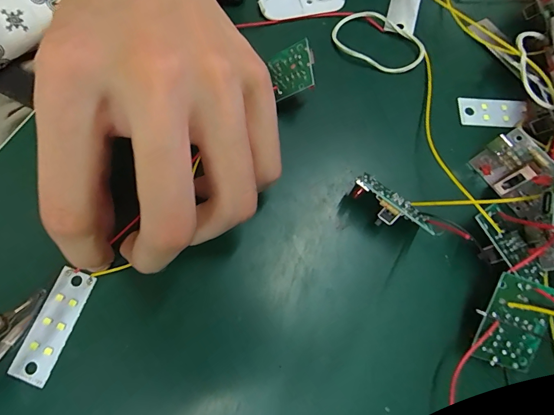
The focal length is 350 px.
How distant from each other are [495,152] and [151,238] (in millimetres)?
160

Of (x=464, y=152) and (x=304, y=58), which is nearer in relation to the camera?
(x=304, y=58)

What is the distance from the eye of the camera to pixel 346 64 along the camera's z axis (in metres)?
0.197

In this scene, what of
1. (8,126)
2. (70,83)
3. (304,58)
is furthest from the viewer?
(8,126)

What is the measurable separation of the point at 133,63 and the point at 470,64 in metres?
0.186

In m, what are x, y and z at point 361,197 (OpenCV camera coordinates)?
(0.038, -0.005, 0.167)

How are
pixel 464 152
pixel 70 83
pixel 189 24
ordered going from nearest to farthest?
pixel 70 83 → pixel 189 24 → pixel 464 152

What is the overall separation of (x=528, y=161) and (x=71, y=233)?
18.6 cm

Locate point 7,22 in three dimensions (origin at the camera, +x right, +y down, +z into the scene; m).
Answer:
(-0.196, -0.134, 0.233)

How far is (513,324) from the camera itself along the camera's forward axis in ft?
0.480

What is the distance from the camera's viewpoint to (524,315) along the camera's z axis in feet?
0.478

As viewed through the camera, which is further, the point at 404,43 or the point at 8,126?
the point at 8,126

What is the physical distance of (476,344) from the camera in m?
0.144

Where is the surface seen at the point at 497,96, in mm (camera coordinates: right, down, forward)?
(116, -59, 197)

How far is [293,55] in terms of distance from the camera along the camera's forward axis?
0.170m

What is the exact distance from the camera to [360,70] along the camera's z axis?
0.641 feet

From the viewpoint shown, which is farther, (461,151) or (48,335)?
(461,151)

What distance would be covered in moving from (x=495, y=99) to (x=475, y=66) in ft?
0.079

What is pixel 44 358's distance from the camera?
133 mm

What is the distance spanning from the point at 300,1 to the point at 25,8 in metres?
0.206

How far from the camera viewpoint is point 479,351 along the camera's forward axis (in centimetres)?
14.5

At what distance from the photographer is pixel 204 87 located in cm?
11.3

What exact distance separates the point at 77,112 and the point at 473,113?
189 millimetres
